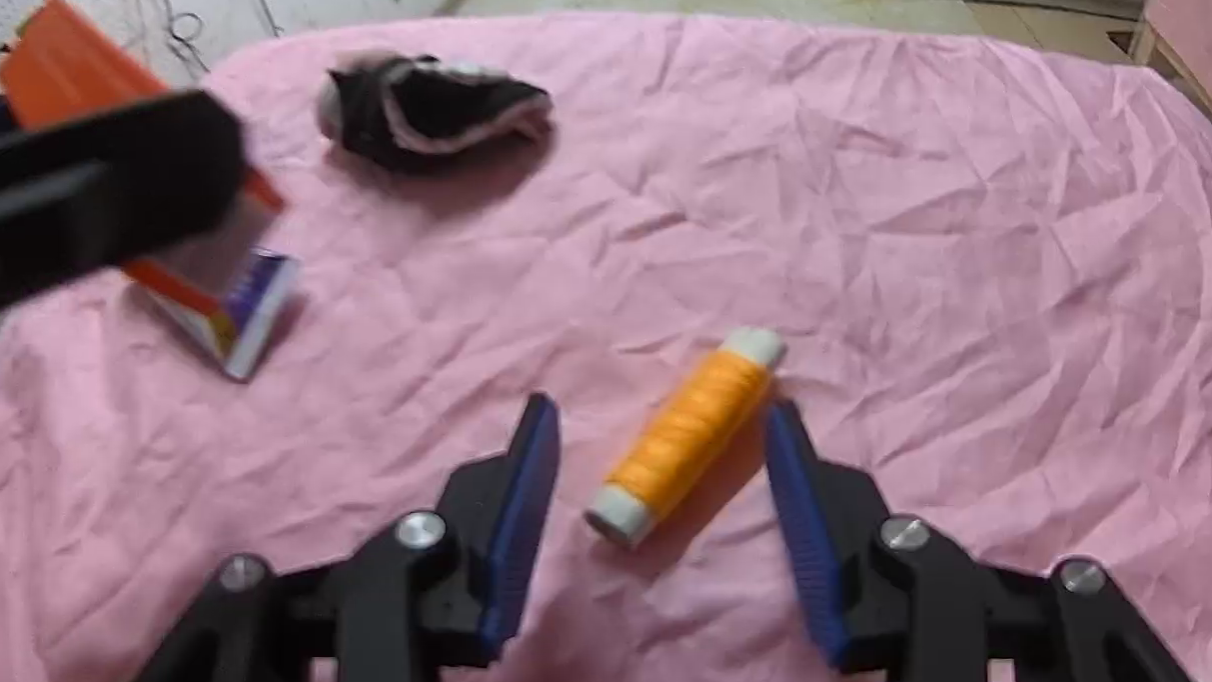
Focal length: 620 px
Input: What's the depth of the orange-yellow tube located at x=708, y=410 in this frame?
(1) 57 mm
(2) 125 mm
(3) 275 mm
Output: 2
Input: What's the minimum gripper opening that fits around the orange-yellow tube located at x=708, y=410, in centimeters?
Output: 1.5 cm.
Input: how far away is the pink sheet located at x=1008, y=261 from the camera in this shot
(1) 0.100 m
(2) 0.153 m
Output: 2
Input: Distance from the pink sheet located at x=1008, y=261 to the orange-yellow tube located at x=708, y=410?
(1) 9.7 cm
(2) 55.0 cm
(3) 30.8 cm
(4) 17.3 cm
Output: 1
